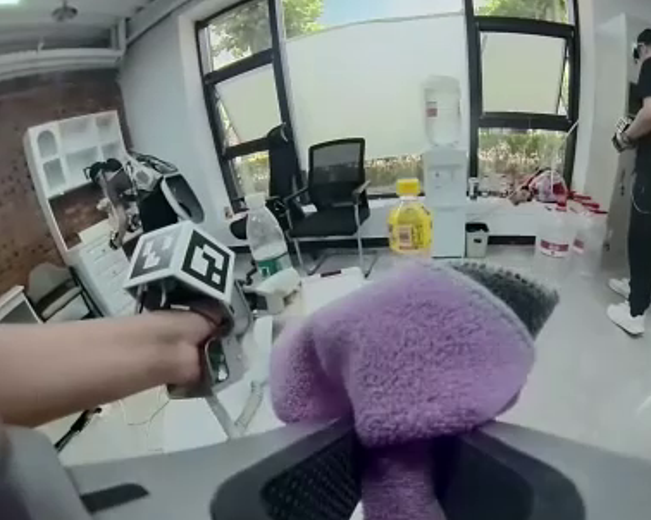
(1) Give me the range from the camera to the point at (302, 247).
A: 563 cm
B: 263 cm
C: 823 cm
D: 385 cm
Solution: B
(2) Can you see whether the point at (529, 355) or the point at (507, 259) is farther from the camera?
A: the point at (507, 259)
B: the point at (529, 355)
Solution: A
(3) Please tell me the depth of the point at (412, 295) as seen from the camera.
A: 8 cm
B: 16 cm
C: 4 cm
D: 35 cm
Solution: A
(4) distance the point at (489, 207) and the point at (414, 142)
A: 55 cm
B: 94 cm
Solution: B
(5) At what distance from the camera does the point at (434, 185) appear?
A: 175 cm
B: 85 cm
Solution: A
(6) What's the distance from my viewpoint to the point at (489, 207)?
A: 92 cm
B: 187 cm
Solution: B
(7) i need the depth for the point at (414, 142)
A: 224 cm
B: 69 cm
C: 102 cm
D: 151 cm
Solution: A
